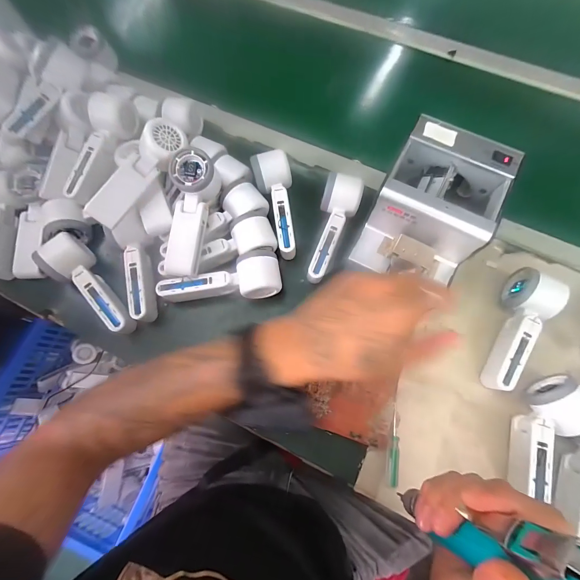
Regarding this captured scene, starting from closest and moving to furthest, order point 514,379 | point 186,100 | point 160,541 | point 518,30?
1. point 160,541
2. point 514,379
3. point 186,100
4. point 518,30

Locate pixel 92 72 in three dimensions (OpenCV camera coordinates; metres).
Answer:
(-0.298, -0.328, 0.453)

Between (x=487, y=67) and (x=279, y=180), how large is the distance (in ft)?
1.635

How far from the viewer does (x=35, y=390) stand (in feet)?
2.492

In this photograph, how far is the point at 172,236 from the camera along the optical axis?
0.395 meters

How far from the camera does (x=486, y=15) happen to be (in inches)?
50.53

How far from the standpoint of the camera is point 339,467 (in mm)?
370

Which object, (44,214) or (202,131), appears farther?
(202,131)

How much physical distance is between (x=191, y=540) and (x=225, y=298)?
277mm

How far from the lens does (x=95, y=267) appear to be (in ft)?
1.418

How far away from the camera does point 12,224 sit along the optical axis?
0.424 m

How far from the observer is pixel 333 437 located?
0.375 m

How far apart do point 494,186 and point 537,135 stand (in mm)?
605

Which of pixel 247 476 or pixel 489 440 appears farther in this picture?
pixel 247 476

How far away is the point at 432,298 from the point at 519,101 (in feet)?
2.716

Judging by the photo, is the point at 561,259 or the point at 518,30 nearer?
the point at 561,259

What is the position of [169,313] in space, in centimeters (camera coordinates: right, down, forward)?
(-17.5, 3.4, 43.5)

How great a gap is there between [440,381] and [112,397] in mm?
378

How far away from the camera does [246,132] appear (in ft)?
1.646

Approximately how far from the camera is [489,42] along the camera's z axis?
134.3 cm

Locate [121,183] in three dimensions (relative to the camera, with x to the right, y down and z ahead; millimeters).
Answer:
(-213, -135, 380)

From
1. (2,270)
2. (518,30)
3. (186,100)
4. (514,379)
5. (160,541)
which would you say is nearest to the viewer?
(160,541)

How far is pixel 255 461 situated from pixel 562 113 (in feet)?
3.219
